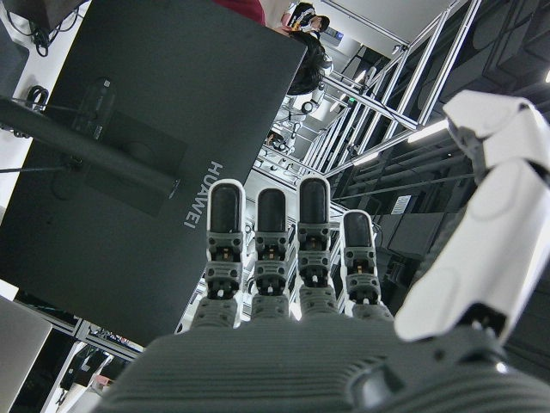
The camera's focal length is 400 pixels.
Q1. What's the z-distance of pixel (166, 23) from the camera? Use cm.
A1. Around 58.2 cm.

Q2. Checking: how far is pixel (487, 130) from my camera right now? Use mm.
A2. The camera is 101 mm from pixel (487, 130).

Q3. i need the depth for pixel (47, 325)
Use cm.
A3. Depth: 70.1 cm.

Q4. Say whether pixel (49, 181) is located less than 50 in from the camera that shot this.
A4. Yes.

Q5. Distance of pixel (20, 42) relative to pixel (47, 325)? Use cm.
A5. Estimated: 47.5 cm.

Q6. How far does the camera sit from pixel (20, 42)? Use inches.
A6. I'd estimate 24.6 in.

